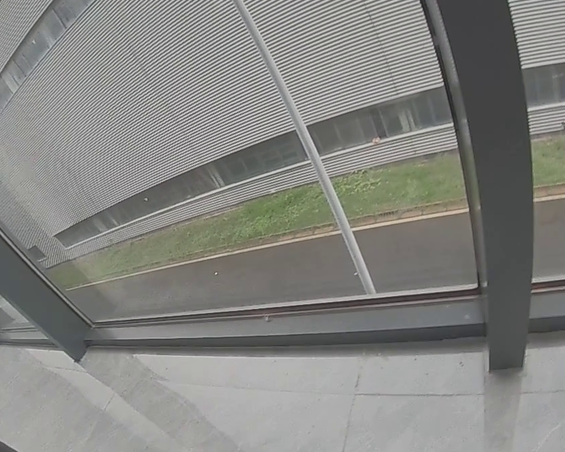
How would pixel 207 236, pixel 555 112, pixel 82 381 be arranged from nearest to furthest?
pixel 555 112 < pixel 207 236 < pixel 82 381

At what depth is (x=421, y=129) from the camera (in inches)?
19.76

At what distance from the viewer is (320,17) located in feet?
1.476

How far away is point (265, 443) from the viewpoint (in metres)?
0.599

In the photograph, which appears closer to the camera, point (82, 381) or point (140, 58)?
point (140, 58)

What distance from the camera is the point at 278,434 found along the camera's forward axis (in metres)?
0.603

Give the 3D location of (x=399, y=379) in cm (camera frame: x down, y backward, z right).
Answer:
(28.0, -59.6, 22.4)

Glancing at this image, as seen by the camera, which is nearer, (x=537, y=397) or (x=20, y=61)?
(x=537, y=397)

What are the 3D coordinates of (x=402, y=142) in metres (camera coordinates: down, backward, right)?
(-0.130, -0.523, 0.182)

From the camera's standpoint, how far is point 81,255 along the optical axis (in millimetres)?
922

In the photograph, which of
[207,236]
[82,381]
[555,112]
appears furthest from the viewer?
[82,381]

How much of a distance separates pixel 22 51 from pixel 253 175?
1.769 feet

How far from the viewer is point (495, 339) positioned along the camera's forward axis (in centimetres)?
47.1

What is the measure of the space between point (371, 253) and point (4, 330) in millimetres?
2184

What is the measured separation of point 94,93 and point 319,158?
43.8 centimetres

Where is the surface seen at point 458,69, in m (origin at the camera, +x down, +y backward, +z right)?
(-0.150, -0.302, 0.162)

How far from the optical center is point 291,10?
45.4cm

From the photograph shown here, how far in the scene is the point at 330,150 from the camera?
57.0 cm

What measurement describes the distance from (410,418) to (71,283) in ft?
3.516

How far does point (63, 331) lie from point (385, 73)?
4.227ft

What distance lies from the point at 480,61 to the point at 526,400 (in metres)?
0.503

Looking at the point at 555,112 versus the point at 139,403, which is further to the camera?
the point at 139,403

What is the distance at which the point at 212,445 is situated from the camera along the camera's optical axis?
0.638 metres
